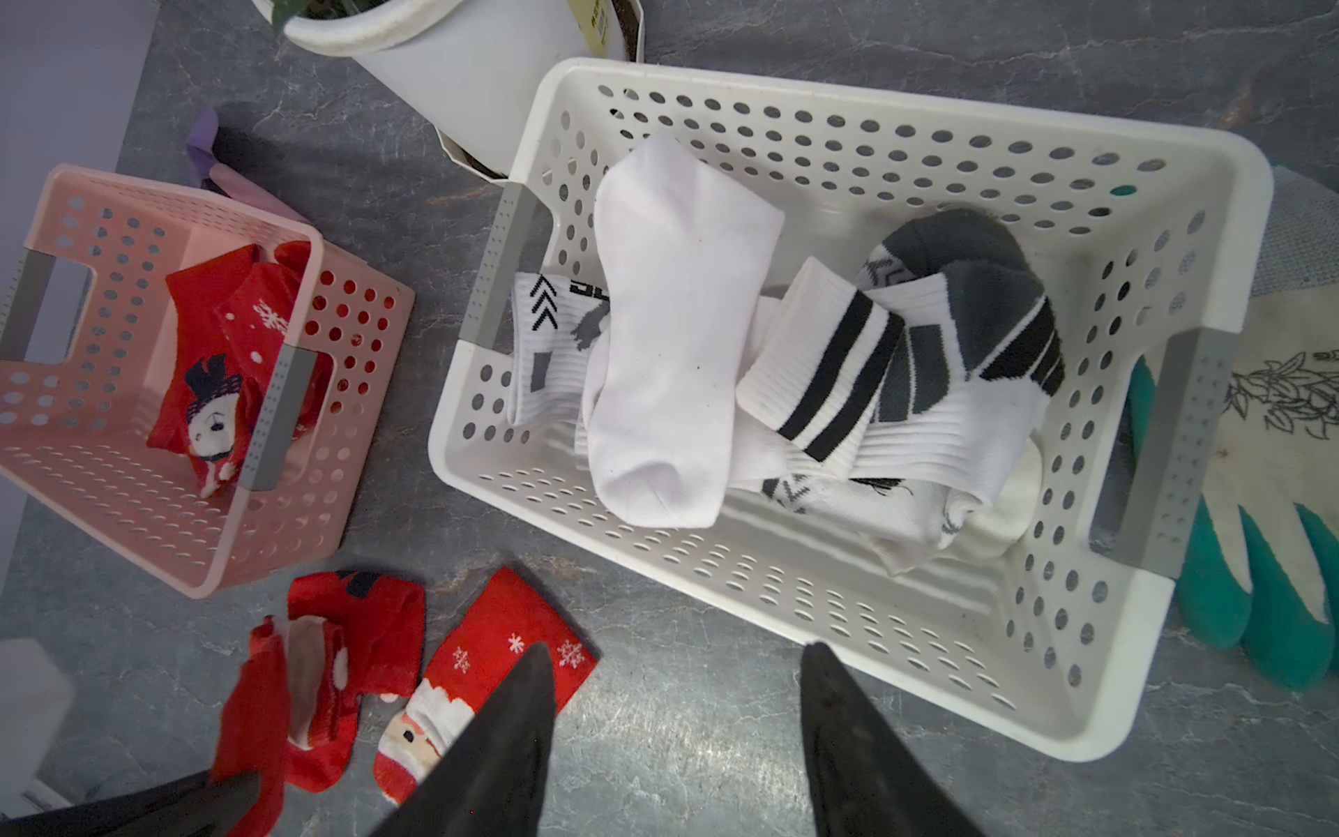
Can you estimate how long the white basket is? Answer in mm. 292 millimetres.
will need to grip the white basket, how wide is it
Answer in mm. The white basket: about 206 millimetres.
